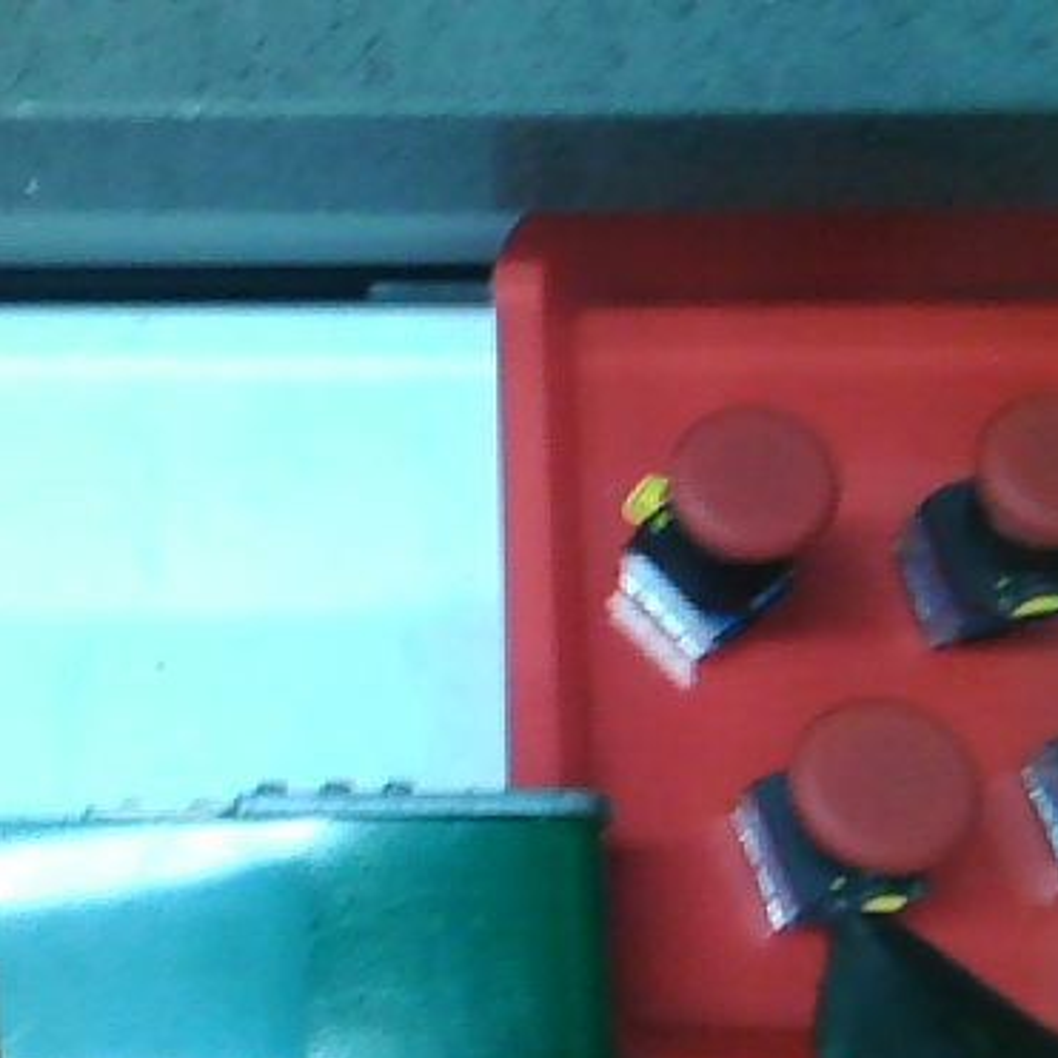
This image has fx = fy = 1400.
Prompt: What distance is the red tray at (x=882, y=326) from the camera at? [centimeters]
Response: 41.1 centimeters

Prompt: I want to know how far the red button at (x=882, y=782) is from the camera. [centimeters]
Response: 29.0 centimeters

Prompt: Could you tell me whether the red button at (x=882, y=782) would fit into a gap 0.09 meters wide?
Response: Yes

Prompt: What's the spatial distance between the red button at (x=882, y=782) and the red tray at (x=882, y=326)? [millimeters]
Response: 177 millimeters

